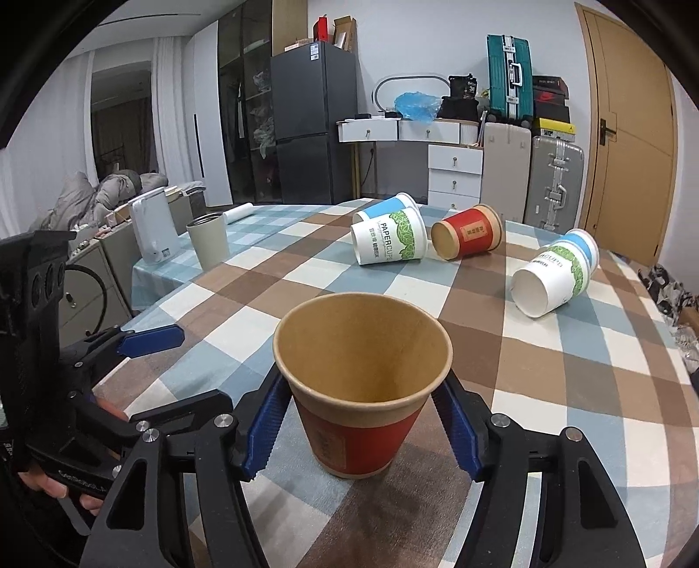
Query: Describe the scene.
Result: A gripper with blue pads holds an upright paper cup over a table with a checked cloth, and more paper cups lie on their sides behind it. Another gripper is visible on the left, with a hand near it. In the background are a dark fridge, a white desk with drawers, several suitcases and a wooden door.
Query: How far does the camera sit from the table at pixel (568, 393) in centimetres? Answer in a sentence.
Result: Judging by eye, the table at pixel (568, 393) is 16.6 cm from the camera.
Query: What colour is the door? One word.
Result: Brown
